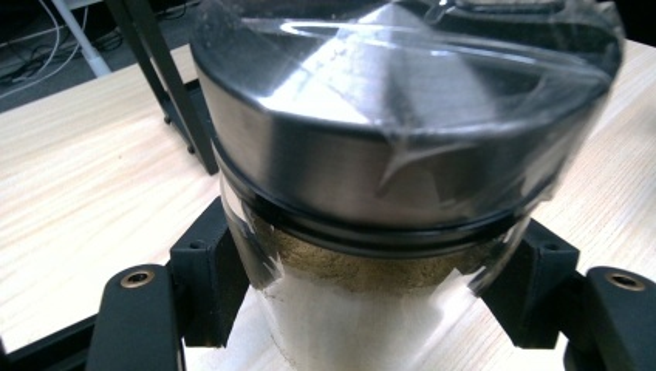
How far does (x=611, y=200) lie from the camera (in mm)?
239

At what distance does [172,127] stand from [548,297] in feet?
1.072

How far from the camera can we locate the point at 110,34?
1850mm

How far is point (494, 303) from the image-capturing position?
3.38 inches

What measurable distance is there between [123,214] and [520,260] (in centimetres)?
27.1

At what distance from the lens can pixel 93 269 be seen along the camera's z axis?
227 mm

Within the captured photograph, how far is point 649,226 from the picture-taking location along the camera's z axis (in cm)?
22.3

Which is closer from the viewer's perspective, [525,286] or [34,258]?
[525,286]

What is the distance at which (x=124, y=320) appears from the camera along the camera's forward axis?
54 millimetres

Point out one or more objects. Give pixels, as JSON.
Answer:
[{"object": "jar", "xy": [387, 186]}]

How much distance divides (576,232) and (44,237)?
38.0cm

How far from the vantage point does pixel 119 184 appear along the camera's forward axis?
0.906ft

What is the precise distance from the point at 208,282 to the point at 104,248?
0.216 m

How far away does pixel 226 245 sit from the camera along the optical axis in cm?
7.7

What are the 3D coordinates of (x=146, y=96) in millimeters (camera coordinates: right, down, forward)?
(-194, -95, 359)

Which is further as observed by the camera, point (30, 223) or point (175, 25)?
point (175, 25)

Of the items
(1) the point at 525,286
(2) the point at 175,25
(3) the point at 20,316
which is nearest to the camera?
(1) the point at 525,286

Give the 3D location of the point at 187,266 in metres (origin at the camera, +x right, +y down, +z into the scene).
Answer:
(-0.029, 0.017, 0.070)
